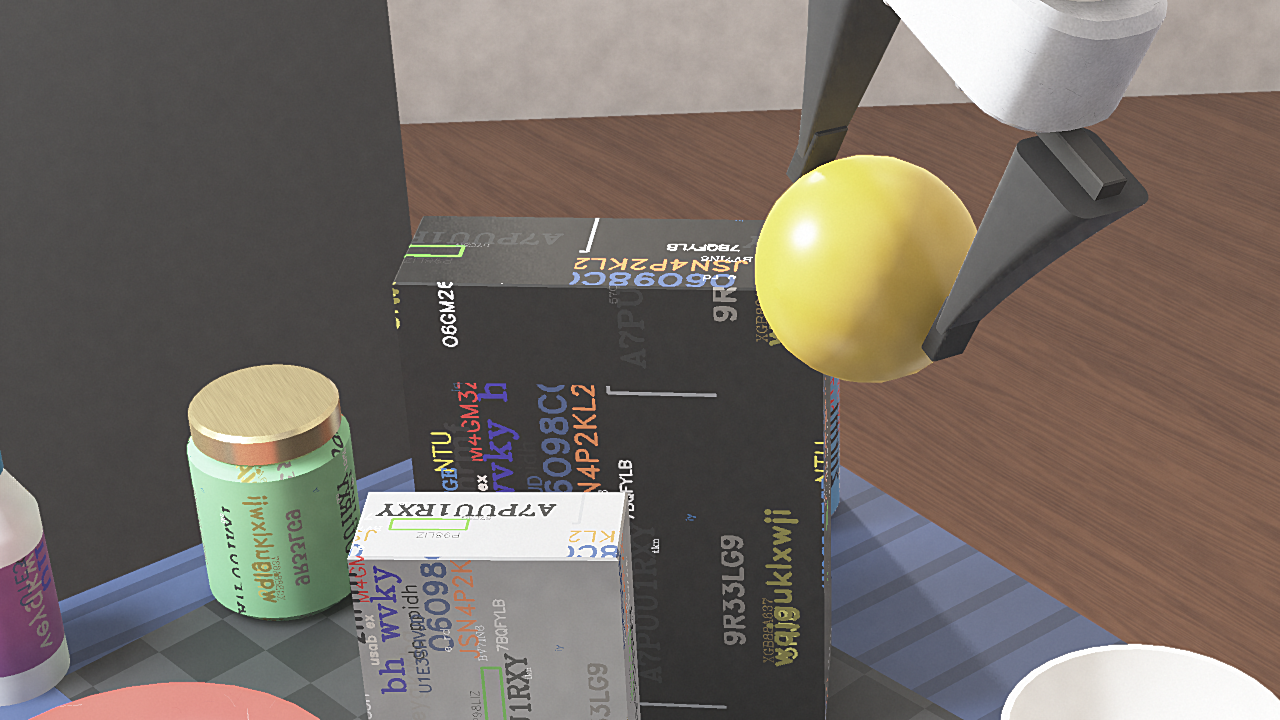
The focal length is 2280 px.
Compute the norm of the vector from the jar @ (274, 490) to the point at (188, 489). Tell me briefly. That's roughly 0.449 m.
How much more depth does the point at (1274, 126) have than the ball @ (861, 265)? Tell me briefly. Looks like 3.017 m.
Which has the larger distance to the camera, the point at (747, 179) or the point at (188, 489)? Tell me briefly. Looks like the point at (747, 179).
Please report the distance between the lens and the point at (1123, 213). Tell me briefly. About 0.584 m from the camera.
